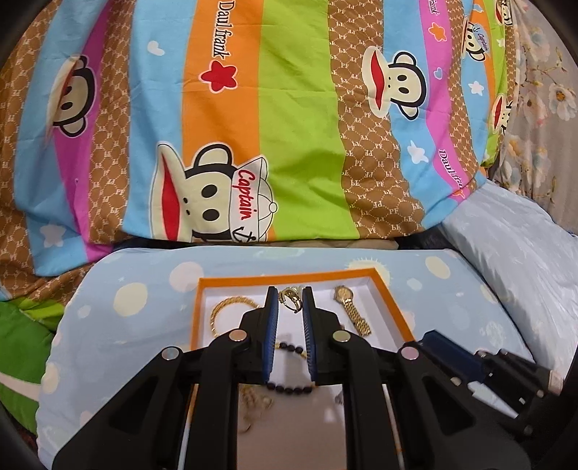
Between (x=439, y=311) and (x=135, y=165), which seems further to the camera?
(x=135, y=165)

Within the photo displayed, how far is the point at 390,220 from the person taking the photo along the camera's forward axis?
38.9 centimetres

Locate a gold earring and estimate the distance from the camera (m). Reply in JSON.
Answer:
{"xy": [288, 297], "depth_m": 0.249}

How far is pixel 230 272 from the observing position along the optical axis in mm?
276

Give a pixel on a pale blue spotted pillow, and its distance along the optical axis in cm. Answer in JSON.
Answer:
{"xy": [126, 300], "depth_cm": 21.5}

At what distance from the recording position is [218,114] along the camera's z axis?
0.315 metres

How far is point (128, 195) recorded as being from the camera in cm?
31.5

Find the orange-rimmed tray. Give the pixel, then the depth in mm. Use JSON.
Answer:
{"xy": [289, 279], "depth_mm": 246}

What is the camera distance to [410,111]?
0.416 metres

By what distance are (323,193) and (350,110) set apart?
17.8 cm

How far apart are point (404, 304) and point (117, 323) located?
1.163 ft

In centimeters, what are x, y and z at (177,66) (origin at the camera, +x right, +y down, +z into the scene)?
(-18.7, -28.3, 26.0)

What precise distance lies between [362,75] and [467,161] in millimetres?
406

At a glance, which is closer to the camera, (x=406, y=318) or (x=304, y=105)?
(x=406, y=318)

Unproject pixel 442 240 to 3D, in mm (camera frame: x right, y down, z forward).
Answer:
(321, 12, 388)

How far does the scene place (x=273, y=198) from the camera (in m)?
0.382

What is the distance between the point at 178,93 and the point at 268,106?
0.520 feet

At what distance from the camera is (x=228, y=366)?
2.46 inches

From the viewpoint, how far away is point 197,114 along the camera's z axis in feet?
0.986

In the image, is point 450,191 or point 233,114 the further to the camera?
point 450,191
